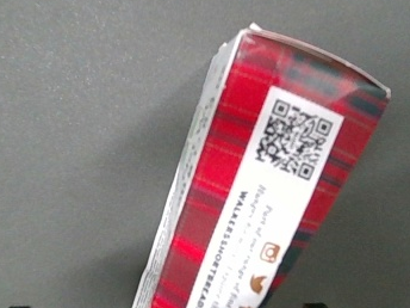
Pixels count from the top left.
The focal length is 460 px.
[request] Tell me how far into the scene the red cookie box seen at 248,250 sits, measured from the camera. (in cm)
[reply] about 10.9cm
[request] Tell me how far into the scene the surface at 150,204 sits, measured from the camera. (in cm)
[reply] about 21.7cm
[request] Tell me how far into the scene the surface at 200,125 sits, measured from the camera. (in cm)
[reply] about 12.0cm
[request] Tell me how far into the scene the surface at 38,124 sits, measured from the camera. (in cm)
[reply] about 21.0cm
[request] Tell me how far into the scene the surface at 217,231 sits, measured from the camera. (in cm)
[reply] about 11.0cm
[request] Tell me how far into the scene the surface at 230,220 sits, measured from the camera. (in cm)
[reply] about 11.0cm
[request] What depth would a depth sensor at the camera report for the surface at 23,42? (in cm)
[reply] about 20.5cm
[request] What's the spatial distance between the surface at 217,231 and the surface at 23,42? (in cm)
[reply] about 14.4cm
